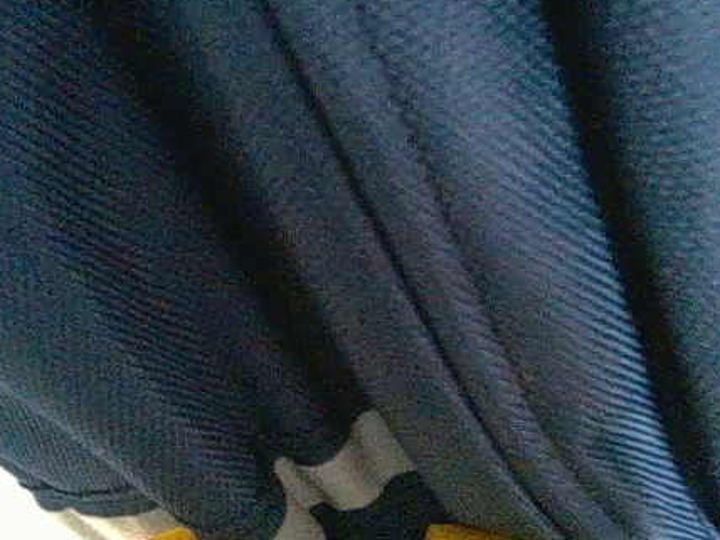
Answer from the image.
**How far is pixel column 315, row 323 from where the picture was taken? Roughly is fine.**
73 millimetres

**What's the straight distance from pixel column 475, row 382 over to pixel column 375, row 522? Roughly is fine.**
38 millimetres

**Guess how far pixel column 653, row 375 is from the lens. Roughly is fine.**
64 millimetres

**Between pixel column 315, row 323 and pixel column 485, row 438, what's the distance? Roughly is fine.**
22 millimetres

